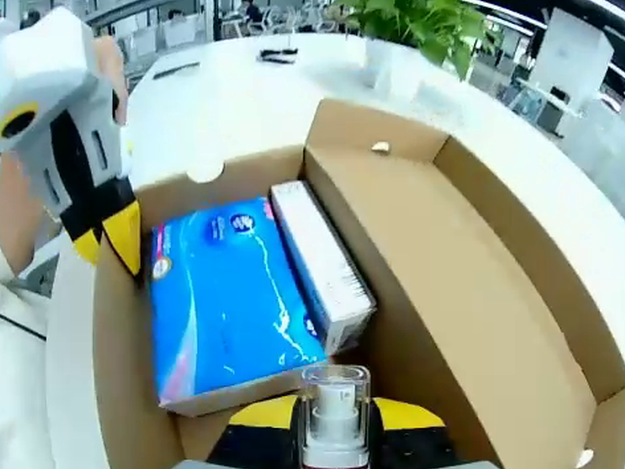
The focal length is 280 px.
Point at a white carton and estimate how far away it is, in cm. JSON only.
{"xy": [323, 266], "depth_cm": 16.4}
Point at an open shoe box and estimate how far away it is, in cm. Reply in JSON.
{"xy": [515, 309], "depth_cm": 15.8}
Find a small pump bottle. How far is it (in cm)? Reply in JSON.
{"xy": [334, 461], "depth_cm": 9.2}
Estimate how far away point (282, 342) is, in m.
0.145
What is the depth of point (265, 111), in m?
0.426
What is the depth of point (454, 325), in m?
0.126
